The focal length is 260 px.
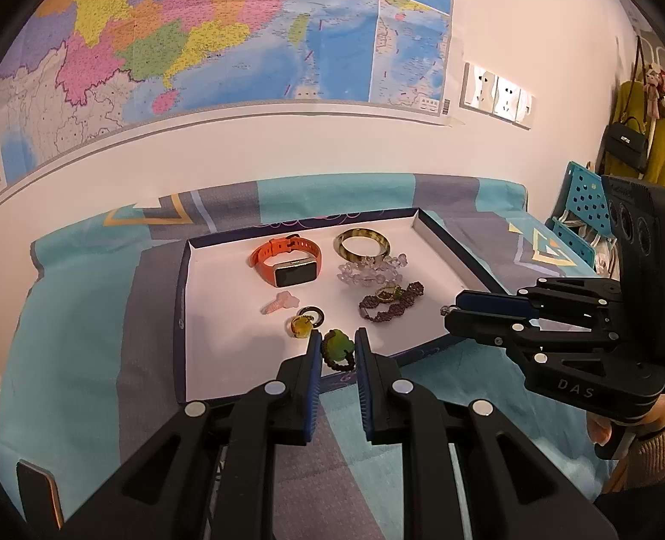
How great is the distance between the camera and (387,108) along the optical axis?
0.331 m

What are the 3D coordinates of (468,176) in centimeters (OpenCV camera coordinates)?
(27.5, -19.0, 45.7)

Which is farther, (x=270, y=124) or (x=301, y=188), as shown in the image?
(x=301, y=188)

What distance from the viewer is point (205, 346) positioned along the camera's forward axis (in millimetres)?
193

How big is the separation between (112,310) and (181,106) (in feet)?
0.832

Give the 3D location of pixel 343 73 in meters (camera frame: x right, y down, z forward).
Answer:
(0.013, -0.263, 0.280)

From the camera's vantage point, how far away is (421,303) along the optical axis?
24.8 centimetres

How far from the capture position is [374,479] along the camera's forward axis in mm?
129

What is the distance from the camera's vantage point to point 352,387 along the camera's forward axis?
0.182m

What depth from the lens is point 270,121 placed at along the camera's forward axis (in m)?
0.299

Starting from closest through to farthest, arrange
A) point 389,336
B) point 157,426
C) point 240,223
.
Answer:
point 157,426 < point 389,336 < point 240,223

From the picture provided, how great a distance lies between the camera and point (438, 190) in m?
0.432

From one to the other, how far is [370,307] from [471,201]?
1.255 ft

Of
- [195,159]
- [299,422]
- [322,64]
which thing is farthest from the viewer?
[195,159]

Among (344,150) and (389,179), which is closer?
(344,150)

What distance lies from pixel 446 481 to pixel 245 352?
18.2 centimetres

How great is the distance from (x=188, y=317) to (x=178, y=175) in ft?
0.686

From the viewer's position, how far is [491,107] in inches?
14.23

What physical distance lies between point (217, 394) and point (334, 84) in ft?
1.216

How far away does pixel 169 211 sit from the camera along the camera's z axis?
303 millimetres

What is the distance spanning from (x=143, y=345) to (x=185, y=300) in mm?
60

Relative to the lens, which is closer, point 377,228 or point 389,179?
point 377,228

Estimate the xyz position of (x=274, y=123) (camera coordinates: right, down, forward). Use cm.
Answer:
(-7.7, -19.3, 30.2)
